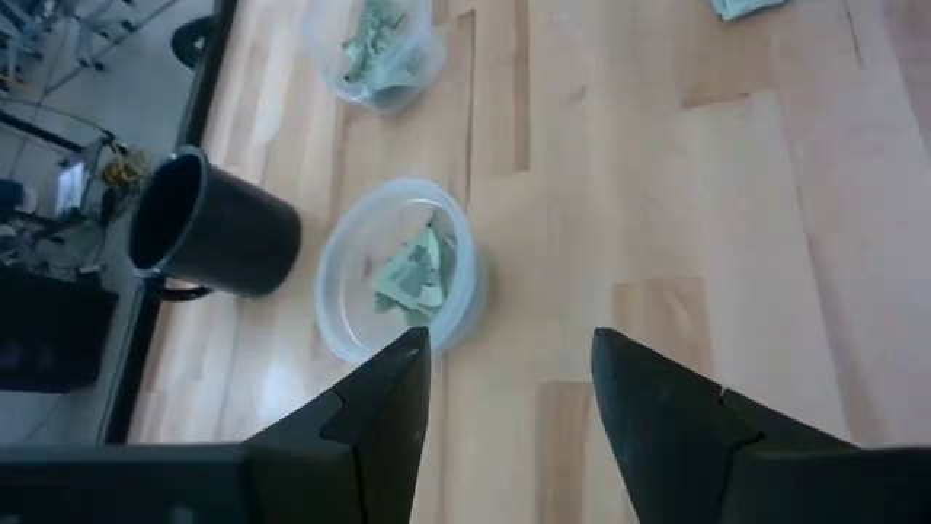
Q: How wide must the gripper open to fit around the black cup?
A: 0.123 m
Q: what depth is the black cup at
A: 0.321 m
